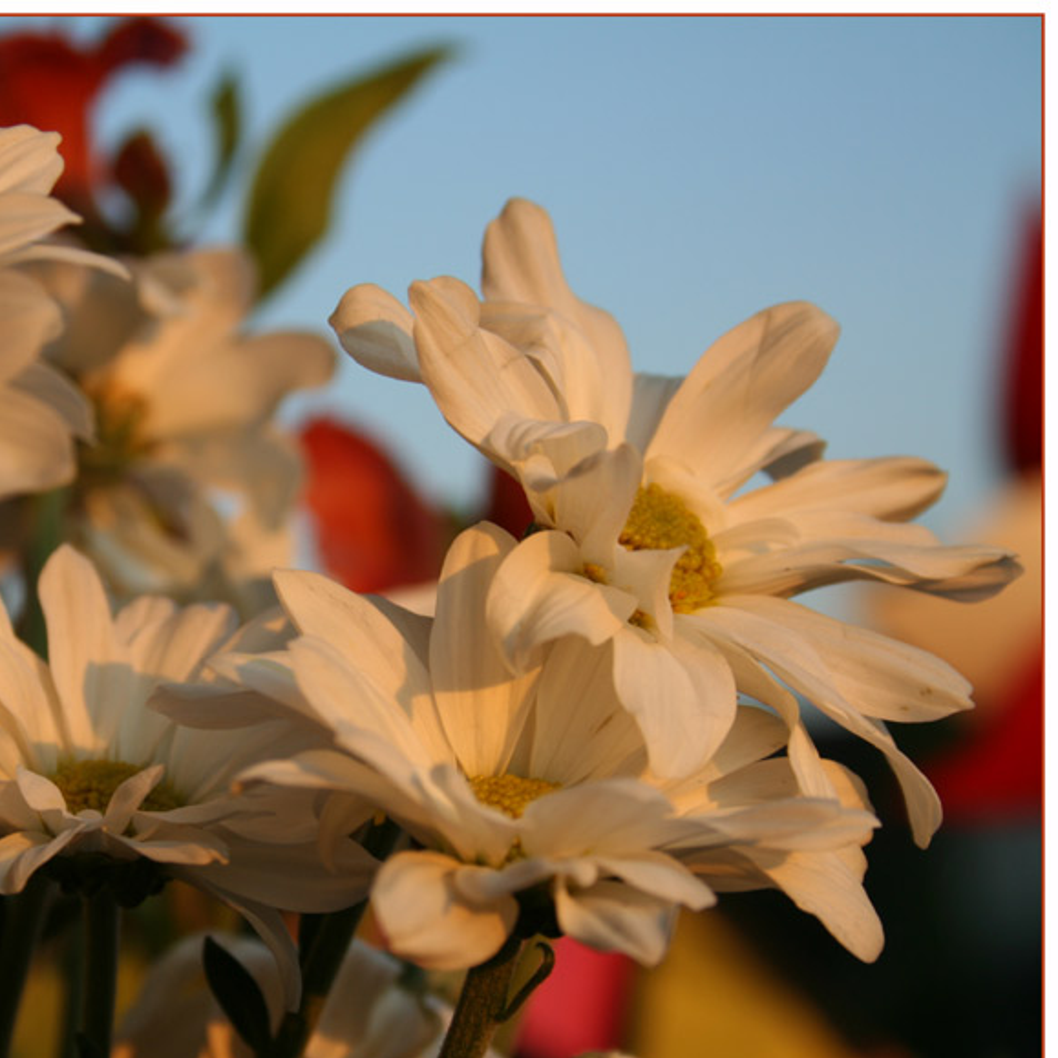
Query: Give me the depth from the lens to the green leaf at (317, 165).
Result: 34.9 centimetres
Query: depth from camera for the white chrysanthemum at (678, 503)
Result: 21.3 centimetres
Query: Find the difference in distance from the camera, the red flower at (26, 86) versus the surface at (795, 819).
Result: 16.7 centimetres
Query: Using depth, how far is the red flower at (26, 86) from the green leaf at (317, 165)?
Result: 4.5 centimetres
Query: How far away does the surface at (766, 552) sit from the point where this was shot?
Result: 21.2 centimetres
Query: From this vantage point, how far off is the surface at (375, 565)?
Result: 37.2 centimetres
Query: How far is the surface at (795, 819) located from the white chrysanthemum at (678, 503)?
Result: 3.7 centimetres
